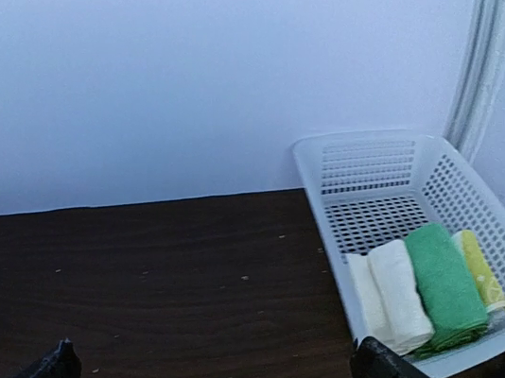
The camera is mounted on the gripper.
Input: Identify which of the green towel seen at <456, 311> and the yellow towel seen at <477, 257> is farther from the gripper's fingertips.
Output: yellow towel
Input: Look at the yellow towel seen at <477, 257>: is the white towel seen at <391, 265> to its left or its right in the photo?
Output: left
